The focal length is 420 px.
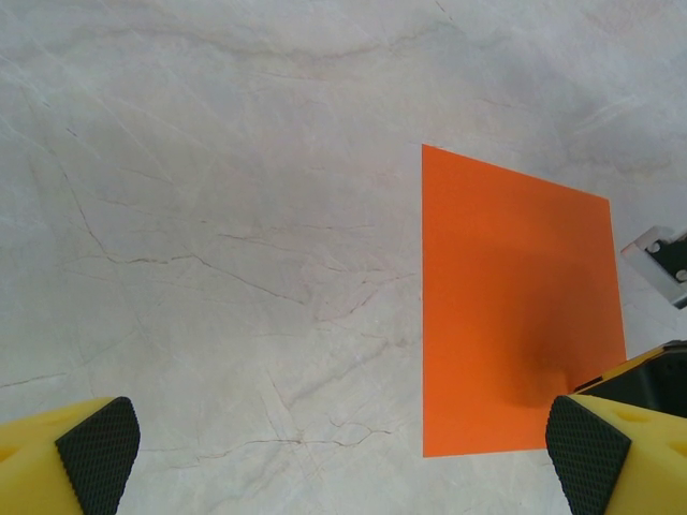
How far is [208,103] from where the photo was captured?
218 millimetres

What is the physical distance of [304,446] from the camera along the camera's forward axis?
20.5 cm

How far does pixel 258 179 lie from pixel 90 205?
0.259ft

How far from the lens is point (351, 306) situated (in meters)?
0.231

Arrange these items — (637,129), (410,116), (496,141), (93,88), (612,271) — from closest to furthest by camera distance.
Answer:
1. (93,88)
2. (410,116)
3. (496,141)
4. (612,271)
5. (637,129)

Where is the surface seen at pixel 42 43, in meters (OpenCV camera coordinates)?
(-0.134, -0.098, 0.190)

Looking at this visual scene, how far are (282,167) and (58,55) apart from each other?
0.115 meters

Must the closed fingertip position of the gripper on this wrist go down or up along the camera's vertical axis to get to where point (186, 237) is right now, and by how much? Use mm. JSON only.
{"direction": "up", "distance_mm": 45}

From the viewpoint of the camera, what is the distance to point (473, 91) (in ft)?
1.005

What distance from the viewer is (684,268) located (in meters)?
0.211

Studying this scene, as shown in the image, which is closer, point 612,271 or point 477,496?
point 477,496

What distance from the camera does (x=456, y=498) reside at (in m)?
0.235

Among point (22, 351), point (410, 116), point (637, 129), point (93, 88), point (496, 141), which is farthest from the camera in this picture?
point (637, 129)

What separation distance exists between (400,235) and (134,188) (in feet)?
0.480

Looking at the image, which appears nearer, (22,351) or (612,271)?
(22,351)

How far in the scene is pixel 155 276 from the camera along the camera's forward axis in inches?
7.53

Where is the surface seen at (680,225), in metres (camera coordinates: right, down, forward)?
(0.322, -0.031, 0.392)

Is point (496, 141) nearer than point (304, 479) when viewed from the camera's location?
No

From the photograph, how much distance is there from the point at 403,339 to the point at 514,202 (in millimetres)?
140

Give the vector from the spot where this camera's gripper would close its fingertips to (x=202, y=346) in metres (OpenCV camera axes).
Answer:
(-0.063, 0.005, 0.101)

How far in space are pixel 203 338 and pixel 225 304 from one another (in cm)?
1.9

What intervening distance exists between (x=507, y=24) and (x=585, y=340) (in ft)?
0.844

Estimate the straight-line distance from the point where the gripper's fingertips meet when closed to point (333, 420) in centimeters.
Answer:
12.9

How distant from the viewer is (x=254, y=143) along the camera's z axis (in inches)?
8.86

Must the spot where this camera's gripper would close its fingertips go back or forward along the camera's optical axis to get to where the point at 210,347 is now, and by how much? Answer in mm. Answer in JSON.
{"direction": "forward", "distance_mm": 103}

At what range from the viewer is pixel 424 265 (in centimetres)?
25.7

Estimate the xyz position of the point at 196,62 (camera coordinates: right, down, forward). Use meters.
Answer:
(-0.074, -0.103, 0.220)
